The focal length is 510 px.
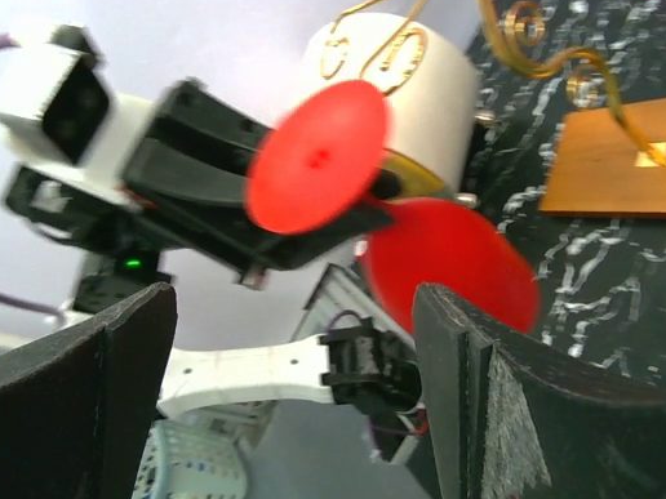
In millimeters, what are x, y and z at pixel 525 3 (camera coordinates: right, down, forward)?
(274, -350, 712)

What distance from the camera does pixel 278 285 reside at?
2.821ft

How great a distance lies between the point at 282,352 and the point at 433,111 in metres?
0.32

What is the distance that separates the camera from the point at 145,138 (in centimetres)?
23.3

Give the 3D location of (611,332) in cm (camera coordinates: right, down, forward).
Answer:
(25.9, 7.7, 47.8)

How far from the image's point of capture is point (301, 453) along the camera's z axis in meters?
0.79

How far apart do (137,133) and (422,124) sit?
1.275 ft

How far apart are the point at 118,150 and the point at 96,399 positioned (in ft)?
0.58

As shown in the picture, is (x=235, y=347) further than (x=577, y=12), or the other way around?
(x=235, y=347)

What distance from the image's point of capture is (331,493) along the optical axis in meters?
0.70

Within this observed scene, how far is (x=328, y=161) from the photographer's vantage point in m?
0.21

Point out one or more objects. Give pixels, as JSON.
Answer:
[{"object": "red glass", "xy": [456, 263]}]

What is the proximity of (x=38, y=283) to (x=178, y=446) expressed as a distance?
1.117 ft

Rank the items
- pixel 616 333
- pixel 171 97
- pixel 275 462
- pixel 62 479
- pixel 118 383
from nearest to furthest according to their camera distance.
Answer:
pixel 62 479 → pixel 118 383 → pixel 171 97 → pixel 616 333 → pixel 275 462

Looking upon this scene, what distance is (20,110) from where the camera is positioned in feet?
0.65

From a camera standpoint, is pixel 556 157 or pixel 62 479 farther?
pixel 556 157

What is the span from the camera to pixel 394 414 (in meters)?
0.65

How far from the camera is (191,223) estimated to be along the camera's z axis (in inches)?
10.03
